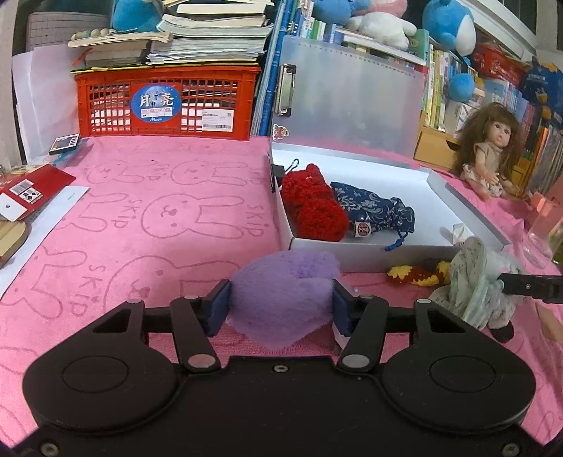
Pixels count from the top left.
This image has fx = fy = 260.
**Question:** camera to the blue patterned pouch seen at (372, 210) distance pls
**Answer:** 25.0 cm

**Question:** Taking depth into account, what's the distance between the red crate seen at (169, 102) and the fluffy purple plush seen at (281, 297)?
**Answer:** 45.3 cm

**Question:** I'd like to know which is nearer the camera: the translucent clipboard folder seen at (348, 94) or the fluffy purple plush seen at (281, 297).
**Answer:** the fluffy purple plush

**Question:** Checking: how far is the red crate seen at (169, 102) from my camera right now?
**Answer:** 42.9 cm

**Question:** How far does the white box seen at (369, 254) lie from the point of view of this shot?
**Answer:** 20.7 cm

**Question:** Camera-to-spot at (203, 302) range?
**Answer:** 10.4 cm

**Question:** how far is it the blue patterned pouch seen at (372, 210) to the white box seen at (369, 254)
**Answer:** 6.0 cm

